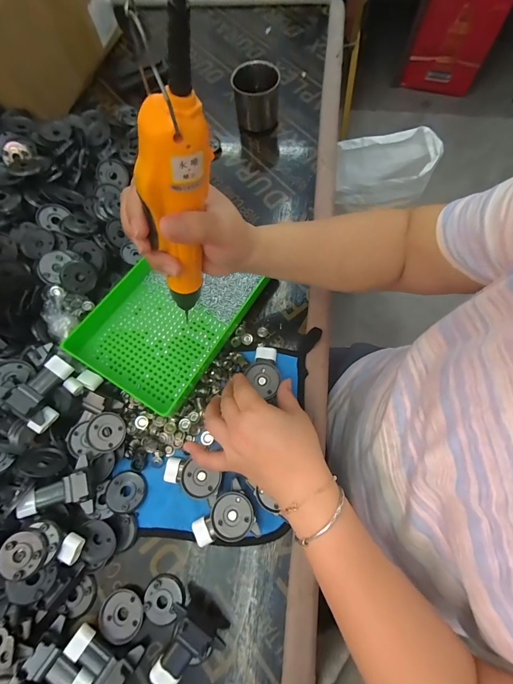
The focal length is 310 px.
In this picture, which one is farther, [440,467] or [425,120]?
[425,120]

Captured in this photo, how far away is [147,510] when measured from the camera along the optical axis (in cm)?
35.2

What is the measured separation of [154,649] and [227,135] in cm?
68.7

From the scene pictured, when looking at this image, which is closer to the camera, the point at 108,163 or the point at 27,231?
the point at 27,231

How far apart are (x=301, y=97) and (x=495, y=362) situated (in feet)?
1.831

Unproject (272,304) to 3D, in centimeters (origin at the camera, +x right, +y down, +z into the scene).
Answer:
(2.2, -5.2, 42.1)

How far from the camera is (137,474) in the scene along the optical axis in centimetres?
36.1

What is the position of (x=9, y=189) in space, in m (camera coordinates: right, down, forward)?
(-0.327, -0.203, 0.413)

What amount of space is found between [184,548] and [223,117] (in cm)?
64.5

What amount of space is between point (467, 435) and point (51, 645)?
1.407 ft

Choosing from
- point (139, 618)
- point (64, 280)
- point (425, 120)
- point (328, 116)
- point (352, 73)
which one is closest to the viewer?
point (139, 618)

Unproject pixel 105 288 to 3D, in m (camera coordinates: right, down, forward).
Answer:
(-0.207, -0.074, 0.426)

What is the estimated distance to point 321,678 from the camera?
326mm

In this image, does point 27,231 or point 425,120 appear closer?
point 27,231

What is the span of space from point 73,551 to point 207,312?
0.284m

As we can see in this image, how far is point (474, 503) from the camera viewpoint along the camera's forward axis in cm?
22.6

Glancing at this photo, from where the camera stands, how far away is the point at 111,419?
36.1 cm

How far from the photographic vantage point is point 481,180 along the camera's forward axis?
5.618 ft

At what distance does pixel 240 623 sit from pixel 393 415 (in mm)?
262

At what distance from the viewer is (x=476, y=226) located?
0.802 feet

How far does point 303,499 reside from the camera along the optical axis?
257 millimetres

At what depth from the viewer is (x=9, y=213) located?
0.413 m

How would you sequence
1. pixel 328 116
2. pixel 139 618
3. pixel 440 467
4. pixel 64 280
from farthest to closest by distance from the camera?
pixel 328 116
pixel 64 280
pixel 139 618
pixel 440 467
